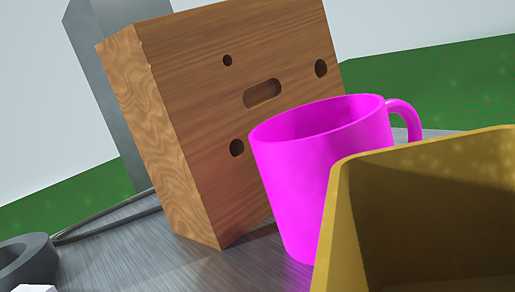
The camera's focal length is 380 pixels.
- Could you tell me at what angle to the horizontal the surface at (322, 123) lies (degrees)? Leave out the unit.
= 90
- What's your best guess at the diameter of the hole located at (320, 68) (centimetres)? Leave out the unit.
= 1.8
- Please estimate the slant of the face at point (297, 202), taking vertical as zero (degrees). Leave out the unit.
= 0
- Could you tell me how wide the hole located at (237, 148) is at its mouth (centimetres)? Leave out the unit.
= 1.5
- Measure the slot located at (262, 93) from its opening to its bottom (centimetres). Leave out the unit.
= 0.7
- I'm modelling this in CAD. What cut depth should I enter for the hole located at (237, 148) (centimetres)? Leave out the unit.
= 1.5
